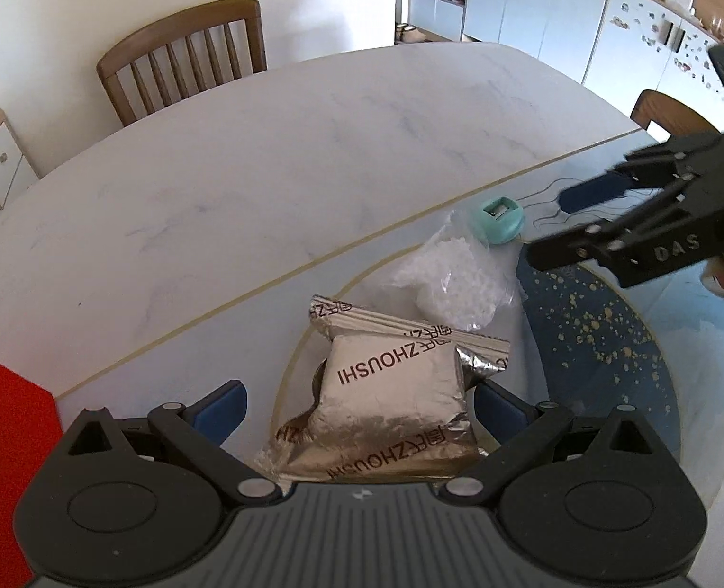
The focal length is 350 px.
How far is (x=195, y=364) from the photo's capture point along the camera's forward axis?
0.581 ft

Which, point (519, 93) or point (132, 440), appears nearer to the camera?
point (132, 440)

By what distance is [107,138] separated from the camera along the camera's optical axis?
310mm

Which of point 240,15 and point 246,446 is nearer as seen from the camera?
point 246,446

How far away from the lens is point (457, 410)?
0.12 meters

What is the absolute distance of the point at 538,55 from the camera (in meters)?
1.63

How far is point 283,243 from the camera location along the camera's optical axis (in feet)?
0.72

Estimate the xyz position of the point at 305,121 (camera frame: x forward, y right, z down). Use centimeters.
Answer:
(29.3, -5.1, -15.6)

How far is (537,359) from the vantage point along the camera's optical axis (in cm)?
17.7

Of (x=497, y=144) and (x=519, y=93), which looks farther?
(x=519, y=93)

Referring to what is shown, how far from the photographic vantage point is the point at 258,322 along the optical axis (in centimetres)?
19.0

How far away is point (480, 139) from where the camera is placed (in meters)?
0.28

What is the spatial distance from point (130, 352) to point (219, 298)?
0.07 metres

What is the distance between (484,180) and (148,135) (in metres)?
0.34

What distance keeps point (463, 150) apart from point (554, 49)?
210.1 cm

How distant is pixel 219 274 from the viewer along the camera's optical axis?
0.682ft

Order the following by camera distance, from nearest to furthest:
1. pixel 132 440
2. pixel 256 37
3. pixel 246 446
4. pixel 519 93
pixel 132 440, pixel 246 446, pixel 519 93, pixel 256 37

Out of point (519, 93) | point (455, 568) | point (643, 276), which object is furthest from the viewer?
point (519, 93)

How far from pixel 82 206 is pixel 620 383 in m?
0.45

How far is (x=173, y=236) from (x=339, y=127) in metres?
0.17

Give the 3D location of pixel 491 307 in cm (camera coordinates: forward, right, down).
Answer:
(17.6, 6.7, 0.7)

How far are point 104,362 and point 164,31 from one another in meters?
0.90

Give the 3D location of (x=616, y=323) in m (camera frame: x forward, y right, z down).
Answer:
(0.187, 0.165, 0.019)
